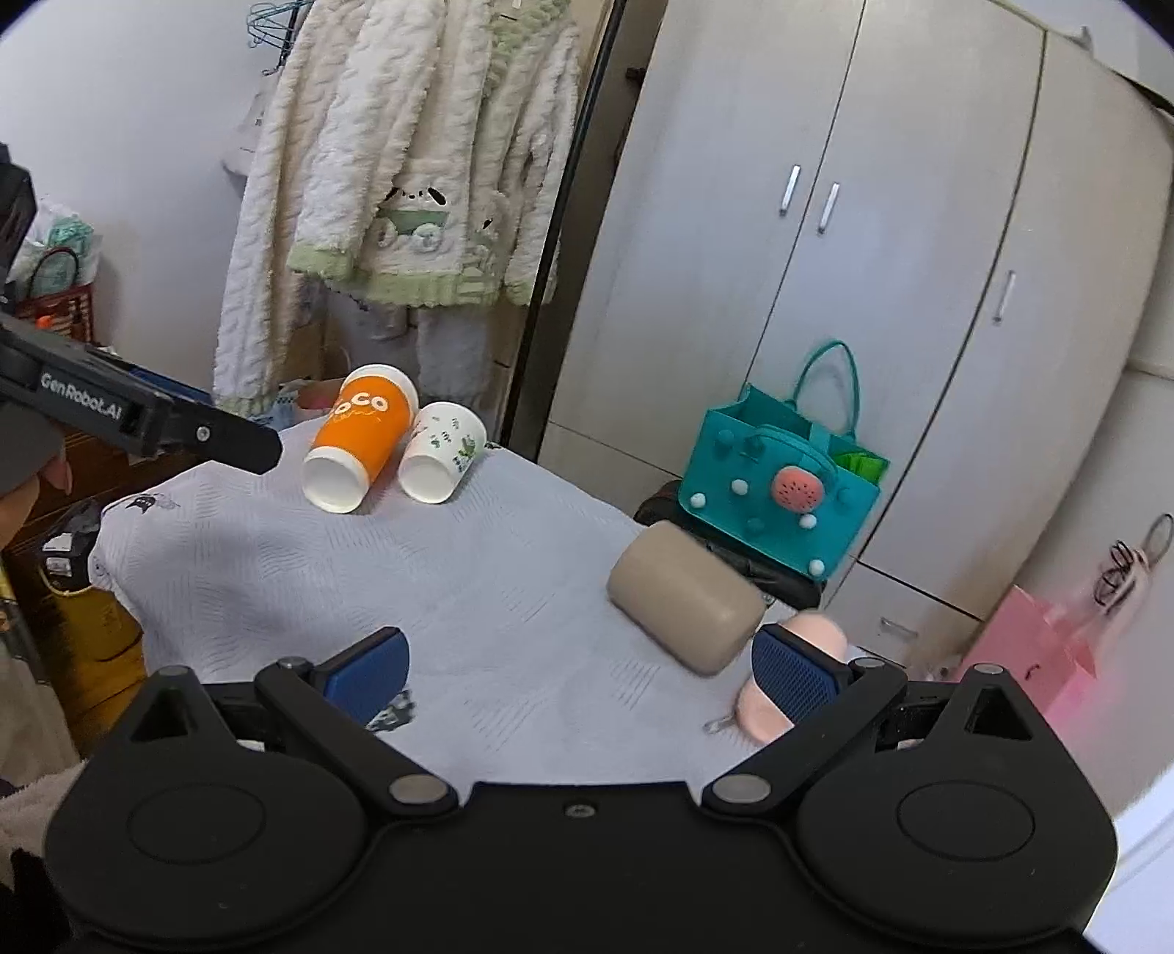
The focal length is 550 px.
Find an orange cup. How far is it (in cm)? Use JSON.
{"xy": [376, 405], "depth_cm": 44.7}
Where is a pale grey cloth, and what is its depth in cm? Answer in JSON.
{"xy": [532, 680], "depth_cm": 34.3}
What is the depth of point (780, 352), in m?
0.89
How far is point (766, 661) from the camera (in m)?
0.12
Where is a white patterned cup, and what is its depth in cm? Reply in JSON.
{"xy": [446, 442], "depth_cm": 45.9}
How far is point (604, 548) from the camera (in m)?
0.49
